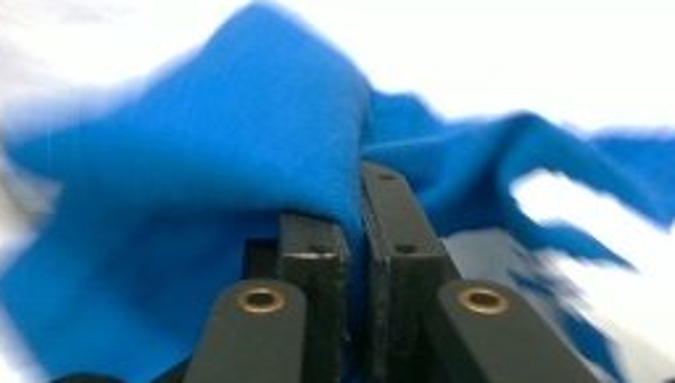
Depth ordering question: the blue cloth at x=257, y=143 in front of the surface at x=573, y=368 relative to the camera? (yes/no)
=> No
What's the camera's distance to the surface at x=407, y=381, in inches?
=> The depth is 3.1 inches.
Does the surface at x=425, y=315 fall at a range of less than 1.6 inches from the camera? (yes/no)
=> No
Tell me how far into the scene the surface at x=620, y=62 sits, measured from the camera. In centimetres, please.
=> Around 23.3 centimetres.
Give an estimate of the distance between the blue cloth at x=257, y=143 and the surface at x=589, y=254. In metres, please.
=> They're about 0.106 metres apart.
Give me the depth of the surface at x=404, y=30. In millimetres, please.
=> Close to 245 millimetres.
